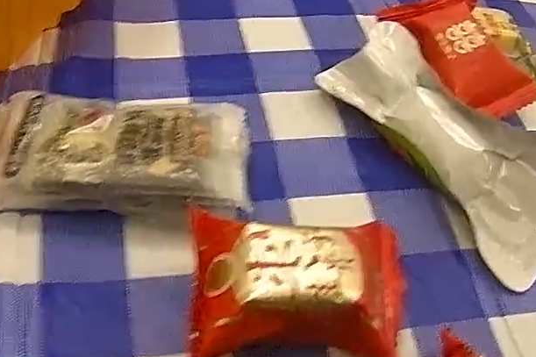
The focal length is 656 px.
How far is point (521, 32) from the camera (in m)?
0.31
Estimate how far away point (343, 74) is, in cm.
24.7
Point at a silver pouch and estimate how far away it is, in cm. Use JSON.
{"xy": [464, 149], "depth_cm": 21.9}
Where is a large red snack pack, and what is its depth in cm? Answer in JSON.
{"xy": [293, 289], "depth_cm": 17.1}
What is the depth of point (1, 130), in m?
0.21
